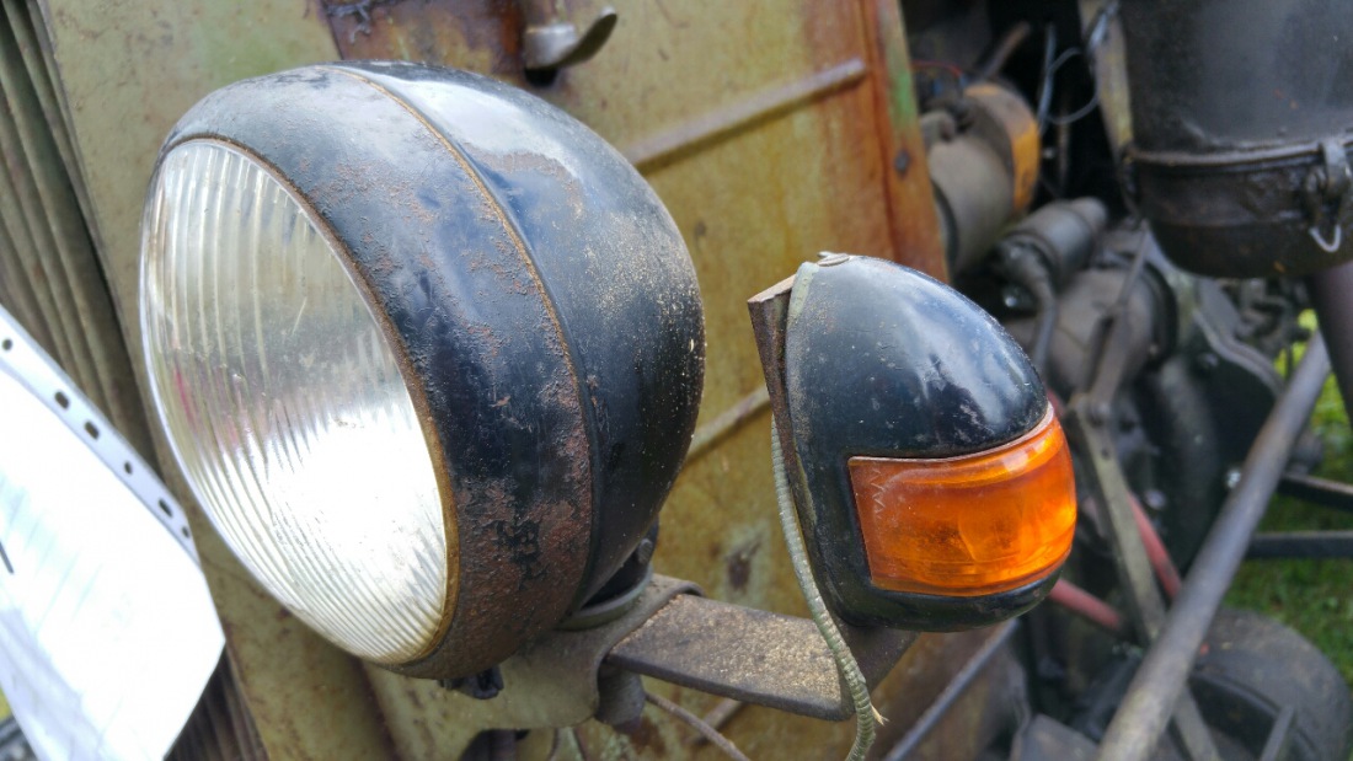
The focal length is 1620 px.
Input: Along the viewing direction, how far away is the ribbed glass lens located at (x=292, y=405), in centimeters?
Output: 44.8
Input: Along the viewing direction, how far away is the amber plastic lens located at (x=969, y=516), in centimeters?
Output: 41.5
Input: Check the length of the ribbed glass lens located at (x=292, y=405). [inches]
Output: 6.2
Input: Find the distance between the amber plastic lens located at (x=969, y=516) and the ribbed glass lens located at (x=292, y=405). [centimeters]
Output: 18.7
